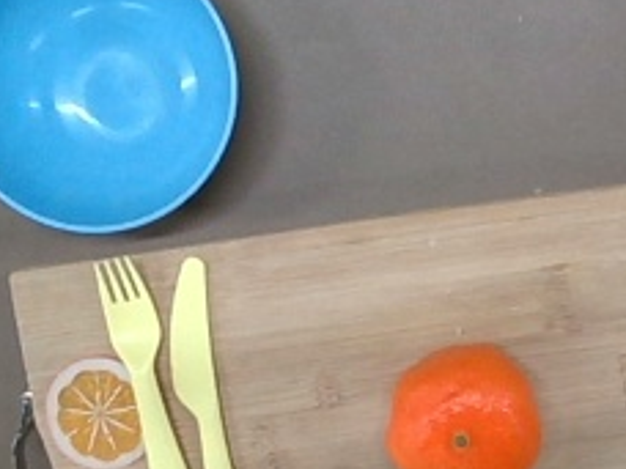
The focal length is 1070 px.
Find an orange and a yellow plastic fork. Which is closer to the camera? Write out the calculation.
Orange: at (465, 421), depth: about 47.8 cm
Yellow plastic fork: at (135, 330), depth: about 52.7 cm
Depths: 47.8 < 52.7
Closer to the camera: orange
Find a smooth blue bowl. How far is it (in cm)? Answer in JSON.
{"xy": [86, 56], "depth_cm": 51.7}
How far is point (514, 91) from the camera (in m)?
0.53
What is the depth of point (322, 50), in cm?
53.2
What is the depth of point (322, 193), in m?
0.54
